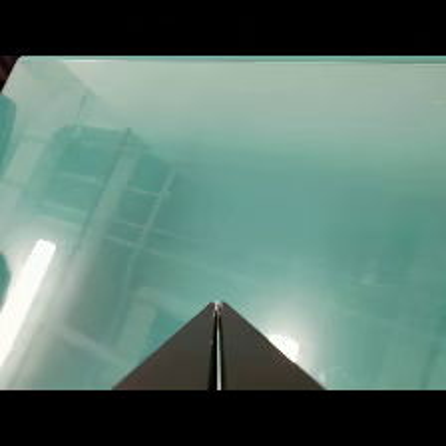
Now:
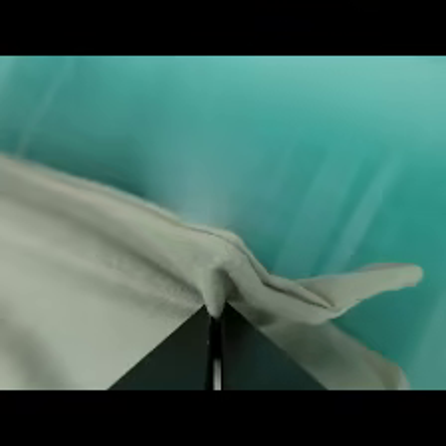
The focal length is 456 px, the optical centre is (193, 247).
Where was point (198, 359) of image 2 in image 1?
on the gripper
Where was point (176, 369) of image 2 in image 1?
on the gripper
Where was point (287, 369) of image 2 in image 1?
on the gripper
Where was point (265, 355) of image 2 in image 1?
on the gripper
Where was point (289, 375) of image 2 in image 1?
on the gripper
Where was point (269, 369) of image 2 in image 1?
on the gripper
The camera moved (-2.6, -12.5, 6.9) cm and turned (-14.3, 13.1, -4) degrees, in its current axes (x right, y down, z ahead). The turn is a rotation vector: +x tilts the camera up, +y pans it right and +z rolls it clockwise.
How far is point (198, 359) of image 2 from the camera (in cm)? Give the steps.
In image 1: it moves with the camera, so can't triangulate
Depth by eye ≈ 12.1 cm
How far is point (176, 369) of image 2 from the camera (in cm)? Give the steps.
In image 1: it moves with the camera, so can't triangulate
Depth by eye ≈ 11.3 cm
